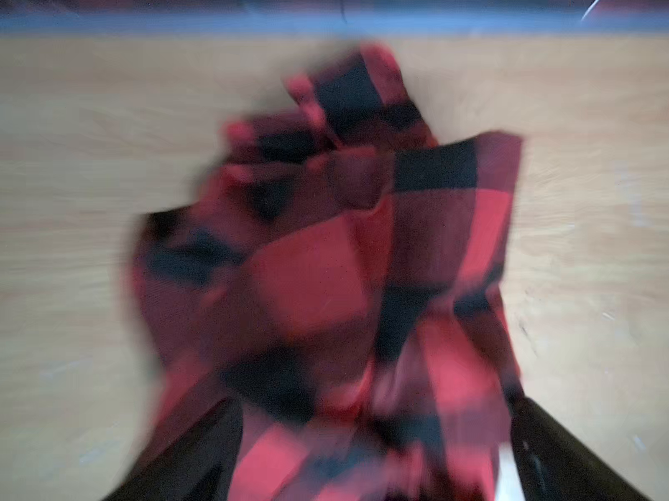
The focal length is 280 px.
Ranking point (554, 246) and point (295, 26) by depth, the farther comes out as point (295, 26).
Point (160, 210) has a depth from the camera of 23.1cm.
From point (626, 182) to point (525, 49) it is 13.9cm.
